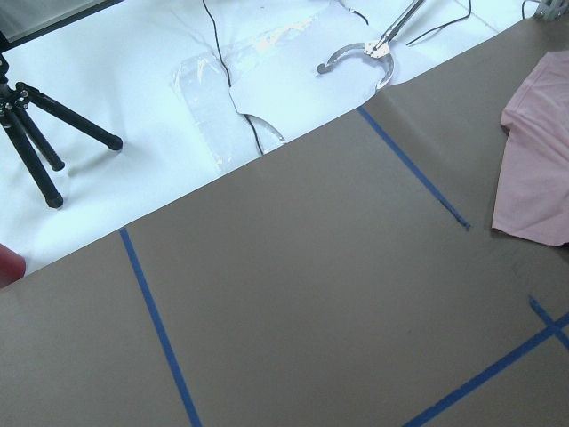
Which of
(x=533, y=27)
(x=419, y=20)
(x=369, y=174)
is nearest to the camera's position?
(x=369, y=174)

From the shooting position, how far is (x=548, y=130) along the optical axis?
23.62 inches

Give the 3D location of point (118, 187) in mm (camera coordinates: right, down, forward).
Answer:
(-302, -52, 753)

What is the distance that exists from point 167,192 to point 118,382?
1.130 feet

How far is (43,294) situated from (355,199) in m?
0.440

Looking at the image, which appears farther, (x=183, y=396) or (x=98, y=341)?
(x=98, y=341)

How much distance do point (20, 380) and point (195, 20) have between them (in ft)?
2.627

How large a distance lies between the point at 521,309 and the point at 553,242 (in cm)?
10.3

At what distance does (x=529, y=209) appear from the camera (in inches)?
21.43

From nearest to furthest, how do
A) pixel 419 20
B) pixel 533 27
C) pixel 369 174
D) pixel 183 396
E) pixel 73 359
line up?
1. pixel 183 396
2. pixel 73 359
3. pixel 369 174
4. pixel 533 27
5. pixel 419 20

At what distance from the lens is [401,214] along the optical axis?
0.559m

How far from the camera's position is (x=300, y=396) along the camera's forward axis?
0.463 meters

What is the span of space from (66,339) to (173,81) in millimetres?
560

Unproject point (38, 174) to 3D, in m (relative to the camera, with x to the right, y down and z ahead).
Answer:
(-0.433, -0.072, 0.725)

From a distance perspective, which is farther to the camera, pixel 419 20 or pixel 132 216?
pixel 419 20

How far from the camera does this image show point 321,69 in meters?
0.829

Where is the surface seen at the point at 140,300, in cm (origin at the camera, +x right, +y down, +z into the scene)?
(-18.7, 10.9, 53.4)

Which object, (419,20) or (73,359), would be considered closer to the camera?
(73,359)

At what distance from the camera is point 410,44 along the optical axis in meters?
0.860

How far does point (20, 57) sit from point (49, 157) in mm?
367

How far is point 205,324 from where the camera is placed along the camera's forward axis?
51.1 centimetres

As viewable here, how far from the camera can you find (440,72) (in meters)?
0.673

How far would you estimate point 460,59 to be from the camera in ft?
2.238
